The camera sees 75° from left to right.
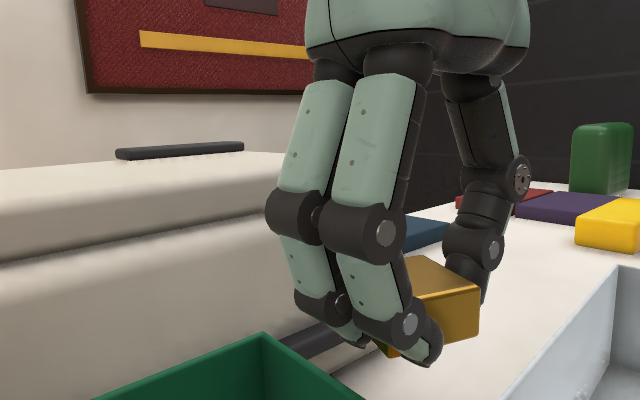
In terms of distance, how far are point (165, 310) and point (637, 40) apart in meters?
1.588

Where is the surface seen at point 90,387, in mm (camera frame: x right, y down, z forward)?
(-152, 124, 278)

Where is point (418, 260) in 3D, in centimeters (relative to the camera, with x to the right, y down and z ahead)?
(5.6, 3.4, 23.7)

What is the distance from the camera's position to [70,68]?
1.473 m

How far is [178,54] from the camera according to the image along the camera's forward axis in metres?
1.664

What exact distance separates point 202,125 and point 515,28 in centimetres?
174.2

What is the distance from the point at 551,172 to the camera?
1.553m

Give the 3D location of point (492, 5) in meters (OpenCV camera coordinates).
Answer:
(0.064, -0.072, 0.155)

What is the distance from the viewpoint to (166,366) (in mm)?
310

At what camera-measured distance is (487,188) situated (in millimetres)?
226

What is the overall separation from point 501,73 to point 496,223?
0.077 meters

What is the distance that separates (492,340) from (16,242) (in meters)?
0.473

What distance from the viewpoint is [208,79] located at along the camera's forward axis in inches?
69.03

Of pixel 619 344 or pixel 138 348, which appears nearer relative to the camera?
pixel 138 348

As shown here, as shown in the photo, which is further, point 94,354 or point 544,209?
point 544,209

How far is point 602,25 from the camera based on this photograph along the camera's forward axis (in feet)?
4.476

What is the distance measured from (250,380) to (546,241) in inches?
30.71

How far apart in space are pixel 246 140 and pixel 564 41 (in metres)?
1.314

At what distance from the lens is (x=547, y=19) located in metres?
1.487

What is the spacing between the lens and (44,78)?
142.8 centimetres

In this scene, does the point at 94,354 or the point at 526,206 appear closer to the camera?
the point at 94,354

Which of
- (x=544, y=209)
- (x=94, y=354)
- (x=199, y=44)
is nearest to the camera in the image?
(x=94, y=354)

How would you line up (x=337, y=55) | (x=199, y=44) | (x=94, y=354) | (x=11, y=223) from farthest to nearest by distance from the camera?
(x=199, y=44), (x=94, y=354), (x=11, y=223), (x=337, y=55)
